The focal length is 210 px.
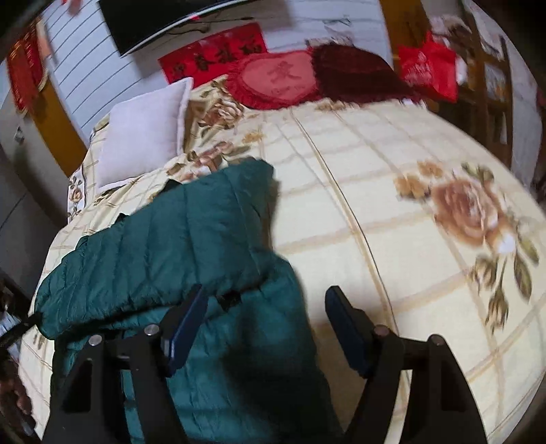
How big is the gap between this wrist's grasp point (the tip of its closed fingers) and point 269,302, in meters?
0.04

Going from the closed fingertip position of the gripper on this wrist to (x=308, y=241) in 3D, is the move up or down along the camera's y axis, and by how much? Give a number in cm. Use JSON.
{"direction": "up", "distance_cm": 2.7}

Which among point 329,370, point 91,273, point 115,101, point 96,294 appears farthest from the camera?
point 115,101

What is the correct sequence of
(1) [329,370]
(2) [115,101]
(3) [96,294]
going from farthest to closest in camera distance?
(2) [115,101] → (3) [96,294] → (1) [329,370]

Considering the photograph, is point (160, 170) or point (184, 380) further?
point (160, 170)

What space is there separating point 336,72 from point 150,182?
79.7cm

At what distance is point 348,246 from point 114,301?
246 mm

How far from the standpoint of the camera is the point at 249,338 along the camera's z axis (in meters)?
0.15

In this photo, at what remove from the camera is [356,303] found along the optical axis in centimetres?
16.4

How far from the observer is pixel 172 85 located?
0.57m

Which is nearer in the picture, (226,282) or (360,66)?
(226,282)

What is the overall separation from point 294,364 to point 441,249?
18.8 centimetres

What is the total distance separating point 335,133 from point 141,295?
0.43 metres

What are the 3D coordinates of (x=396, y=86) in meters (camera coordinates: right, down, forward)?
(0.542, -0.598, 0.568)

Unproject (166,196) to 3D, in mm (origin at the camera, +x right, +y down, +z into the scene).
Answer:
(-125, -47, 244)

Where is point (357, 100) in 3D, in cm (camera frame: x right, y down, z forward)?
(33.0, -46.6, 57.4)

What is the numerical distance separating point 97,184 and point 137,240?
661 mm

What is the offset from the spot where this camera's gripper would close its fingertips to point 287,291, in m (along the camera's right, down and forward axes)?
(0.019, 0.013, 0.042)

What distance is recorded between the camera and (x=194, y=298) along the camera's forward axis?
9.6cm

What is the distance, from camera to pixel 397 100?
1.733ft

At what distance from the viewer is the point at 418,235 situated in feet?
0.60

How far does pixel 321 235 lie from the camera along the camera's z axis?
226mm

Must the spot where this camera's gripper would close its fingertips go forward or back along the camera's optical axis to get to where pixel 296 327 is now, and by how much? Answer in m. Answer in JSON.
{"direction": "forward", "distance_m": 0.020}

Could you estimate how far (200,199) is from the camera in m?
0.22

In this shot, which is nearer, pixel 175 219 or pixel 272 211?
pixel 175 219

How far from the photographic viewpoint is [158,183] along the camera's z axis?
1.543 ft

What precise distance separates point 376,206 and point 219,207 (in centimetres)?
18.4
